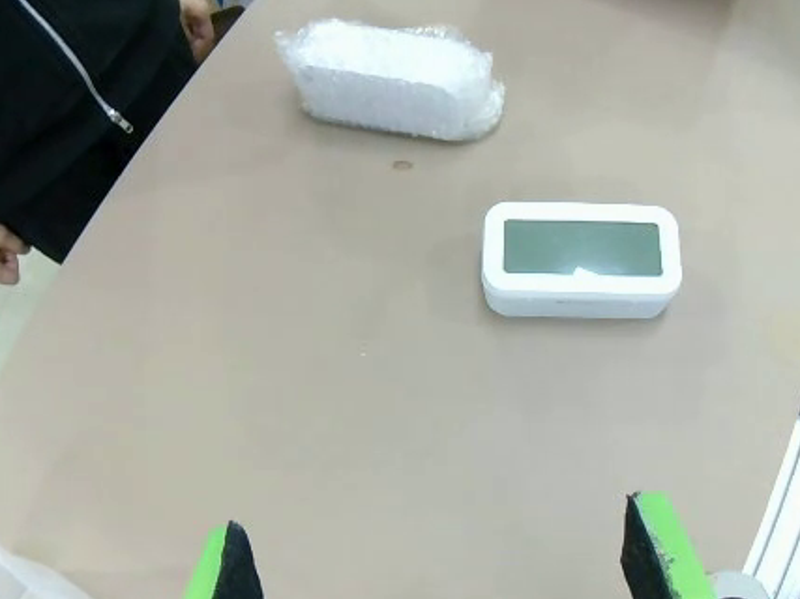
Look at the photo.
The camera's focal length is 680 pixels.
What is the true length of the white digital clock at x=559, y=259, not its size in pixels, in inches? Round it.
5 inches

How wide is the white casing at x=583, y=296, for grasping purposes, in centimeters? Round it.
8 centimeters

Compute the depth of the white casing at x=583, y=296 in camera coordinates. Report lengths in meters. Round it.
0.44 meters

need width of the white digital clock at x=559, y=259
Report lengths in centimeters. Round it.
8 centimeters

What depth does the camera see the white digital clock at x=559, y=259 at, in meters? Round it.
0.45 meters

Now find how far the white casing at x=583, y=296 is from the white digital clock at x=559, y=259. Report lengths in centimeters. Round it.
3 centimeters

